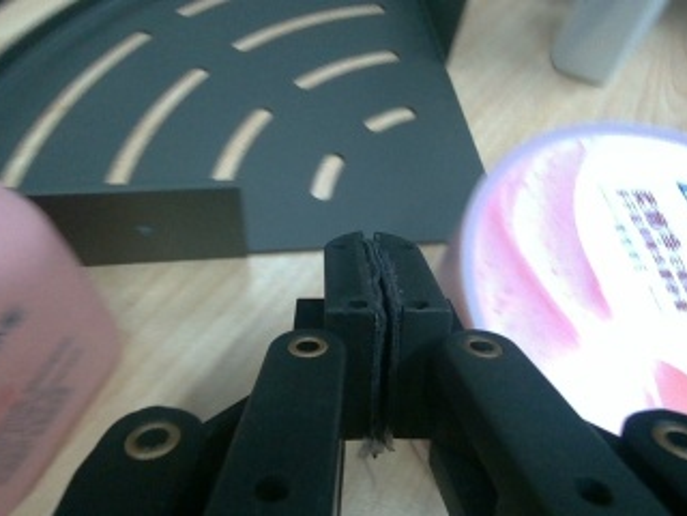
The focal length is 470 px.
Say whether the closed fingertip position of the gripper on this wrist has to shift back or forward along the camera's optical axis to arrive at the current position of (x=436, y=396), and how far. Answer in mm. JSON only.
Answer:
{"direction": "back", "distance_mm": 35}

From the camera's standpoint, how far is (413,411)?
0.272ft

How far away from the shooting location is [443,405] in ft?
0.244

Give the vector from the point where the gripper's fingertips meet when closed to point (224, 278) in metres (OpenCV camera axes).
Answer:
(-0.048, 0.005, 0.053)

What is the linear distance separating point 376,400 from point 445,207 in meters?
0.122

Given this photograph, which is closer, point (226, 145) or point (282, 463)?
point (282, 463)

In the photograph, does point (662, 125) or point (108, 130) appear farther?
point (662, 125)

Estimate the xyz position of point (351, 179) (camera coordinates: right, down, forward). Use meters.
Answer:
(0.003, -0.032, 0.194)

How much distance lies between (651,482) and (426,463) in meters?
0.094

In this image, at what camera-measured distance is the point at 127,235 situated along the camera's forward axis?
0.151 m

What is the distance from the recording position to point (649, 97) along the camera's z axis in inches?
9.53

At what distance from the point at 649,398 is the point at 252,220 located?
134 millimetres

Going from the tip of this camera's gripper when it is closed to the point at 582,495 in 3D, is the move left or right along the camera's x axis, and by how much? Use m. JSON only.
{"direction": "right", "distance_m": 0.020}

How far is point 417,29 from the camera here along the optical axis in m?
0.250

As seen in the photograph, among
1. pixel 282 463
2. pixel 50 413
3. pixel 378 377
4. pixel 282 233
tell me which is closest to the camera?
pixel 282 463

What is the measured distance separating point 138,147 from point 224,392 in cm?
11.0

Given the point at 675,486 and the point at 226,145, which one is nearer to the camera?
the point at 675,486

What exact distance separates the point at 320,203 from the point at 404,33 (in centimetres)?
12.3

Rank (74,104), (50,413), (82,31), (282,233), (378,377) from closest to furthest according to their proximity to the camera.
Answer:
(378,377)
(50,413)
(282,233)
(74,104)
(82,31)

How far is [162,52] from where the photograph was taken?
222 mm

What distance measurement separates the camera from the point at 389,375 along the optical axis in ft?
0.270

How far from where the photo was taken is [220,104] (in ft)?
0.682

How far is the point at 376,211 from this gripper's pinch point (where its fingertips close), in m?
0.078

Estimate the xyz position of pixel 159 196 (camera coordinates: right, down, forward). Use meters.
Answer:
(-0.055, -0.018, 0.137)

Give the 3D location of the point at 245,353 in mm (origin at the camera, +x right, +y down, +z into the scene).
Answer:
(-32, 32, 153)

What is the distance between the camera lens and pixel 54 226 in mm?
142

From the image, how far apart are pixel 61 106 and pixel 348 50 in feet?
0.451
